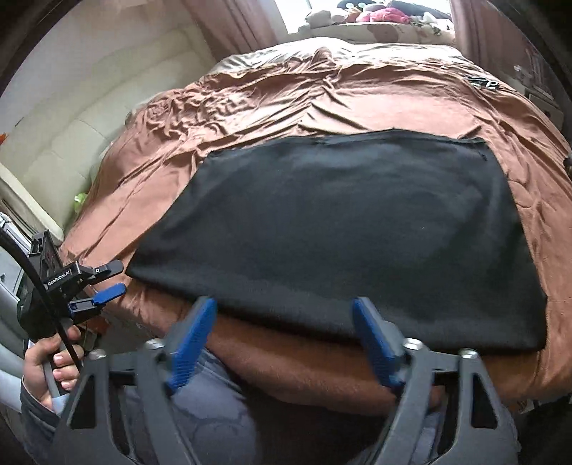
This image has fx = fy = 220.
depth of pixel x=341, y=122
40.8 cm.
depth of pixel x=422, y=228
19.4 cm.
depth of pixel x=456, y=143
25.8 cm.
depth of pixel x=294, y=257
22.5 cm.
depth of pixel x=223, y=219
29.7 cm.
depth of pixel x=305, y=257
22.0 cm.
